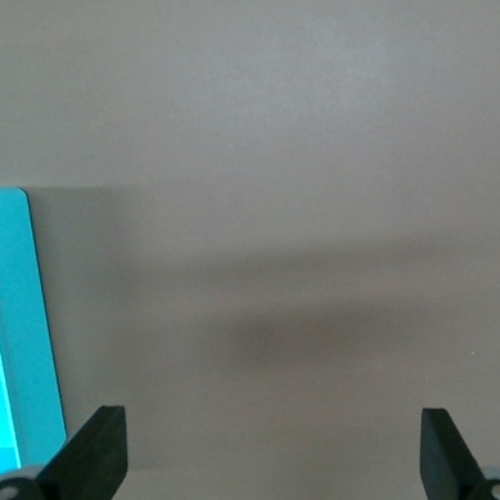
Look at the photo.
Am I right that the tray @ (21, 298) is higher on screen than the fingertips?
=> Yes.
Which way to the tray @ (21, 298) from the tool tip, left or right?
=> Left.
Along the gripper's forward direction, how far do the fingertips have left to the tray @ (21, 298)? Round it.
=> About 34 centimetres.
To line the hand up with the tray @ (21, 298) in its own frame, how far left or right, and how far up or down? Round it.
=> Left 28 centimetres / down 4 centimetres.
